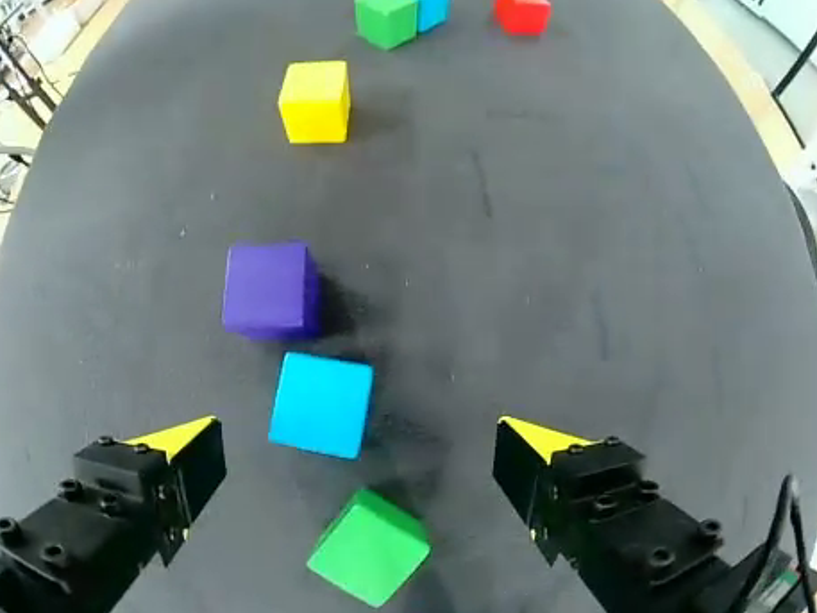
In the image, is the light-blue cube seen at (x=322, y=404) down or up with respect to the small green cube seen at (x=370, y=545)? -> up
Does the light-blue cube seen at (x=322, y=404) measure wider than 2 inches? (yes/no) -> no
